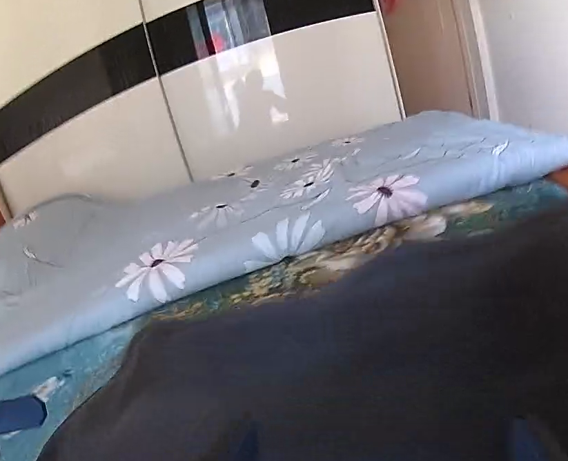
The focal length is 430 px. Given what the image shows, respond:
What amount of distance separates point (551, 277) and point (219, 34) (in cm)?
193.7

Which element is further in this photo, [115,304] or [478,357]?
[115,304]

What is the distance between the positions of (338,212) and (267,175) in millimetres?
651

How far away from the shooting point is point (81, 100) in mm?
1864

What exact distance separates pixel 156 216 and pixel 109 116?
89.2 cm

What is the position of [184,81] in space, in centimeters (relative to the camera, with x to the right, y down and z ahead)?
(-48.3, -69.8, 186.2)

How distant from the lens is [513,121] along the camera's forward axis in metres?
2.82

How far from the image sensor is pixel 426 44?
3.11 meters

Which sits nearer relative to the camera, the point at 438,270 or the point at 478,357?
the point at 478,357

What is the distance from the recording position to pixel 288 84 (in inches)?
73.57

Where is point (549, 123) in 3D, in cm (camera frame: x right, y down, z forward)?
(165.4, -77.3, 230.8)

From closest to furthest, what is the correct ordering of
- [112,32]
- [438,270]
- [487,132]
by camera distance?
[438,270], [487,132], [112,32]

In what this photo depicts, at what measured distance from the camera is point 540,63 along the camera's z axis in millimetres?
2206

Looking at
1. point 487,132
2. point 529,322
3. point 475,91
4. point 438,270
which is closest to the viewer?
point 529,322

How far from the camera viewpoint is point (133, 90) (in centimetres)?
186.2

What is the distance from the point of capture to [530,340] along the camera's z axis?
5.33 inches

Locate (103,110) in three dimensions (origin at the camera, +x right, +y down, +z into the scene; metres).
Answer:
(-0.891, -0.601, 1.885)

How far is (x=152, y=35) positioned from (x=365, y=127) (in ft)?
3.65

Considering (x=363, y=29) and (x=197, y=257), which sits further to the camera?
(x=363, y=29)

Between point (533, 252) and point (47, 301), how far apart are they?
1073 mm

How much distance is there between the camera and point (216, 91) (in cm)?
188.0

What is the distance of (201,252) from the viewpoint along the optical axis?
775mm

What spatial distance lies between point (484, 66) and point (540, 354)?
11.422 feet
